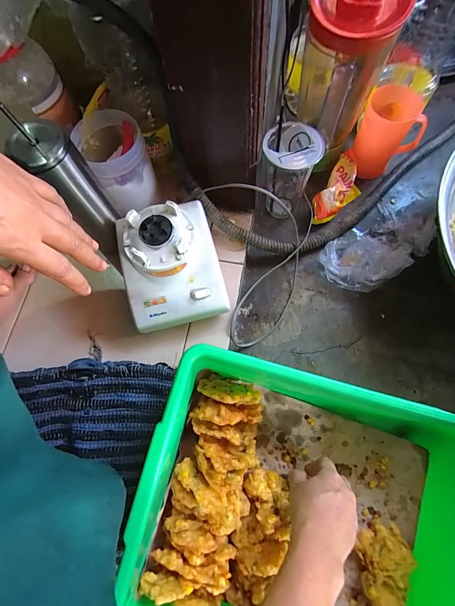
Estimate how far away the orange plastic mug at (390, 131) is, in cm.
53.8
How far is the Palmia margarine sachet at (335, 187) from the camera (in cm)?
54.1
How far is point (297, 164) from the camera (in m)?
0.467
